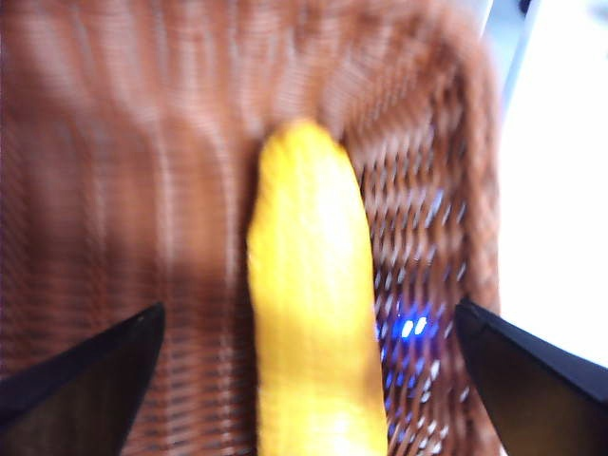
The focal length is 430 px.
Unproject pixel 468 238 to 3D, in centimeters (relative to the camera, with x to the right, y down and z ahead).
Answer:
(6.4, 0.4, 17.6)

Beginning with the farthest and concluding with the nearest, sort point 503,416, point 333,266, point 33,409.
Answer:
point 333,266 → point 503,416 → point 33,409

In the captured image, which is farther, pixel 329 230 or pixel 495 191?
pixel 329 230

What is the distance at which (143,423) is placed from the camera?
0.201 metres

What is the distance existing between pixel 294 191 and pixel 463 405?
116mm

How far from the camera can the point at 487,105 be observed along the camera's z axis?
172 mm

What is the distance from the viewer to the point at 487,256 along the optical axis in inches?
6.74

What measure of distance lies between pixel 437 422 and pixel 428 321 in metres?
0.044

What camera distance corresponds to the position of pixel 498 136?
173 millimetres

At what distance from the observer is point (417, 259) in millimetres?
196

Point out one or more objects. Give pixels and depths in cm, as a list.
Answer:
- yellow vegetable (313,313): 19.0 cm

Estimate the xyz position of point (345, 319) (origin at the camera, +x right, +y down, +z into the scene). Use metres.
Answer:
(0.015, 0.040, 0.192)

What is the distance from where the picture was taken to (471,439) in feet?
0.582

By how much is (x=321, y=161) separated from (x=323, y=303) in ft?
0.210

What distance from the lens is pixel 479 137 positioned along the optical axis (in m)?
0.172

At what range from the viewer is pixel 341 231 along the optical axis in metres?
0.196

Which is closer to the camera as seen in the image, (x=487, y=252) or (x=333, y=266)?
(x=487, y=252)

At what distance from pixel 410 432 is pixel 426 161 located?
127 mm
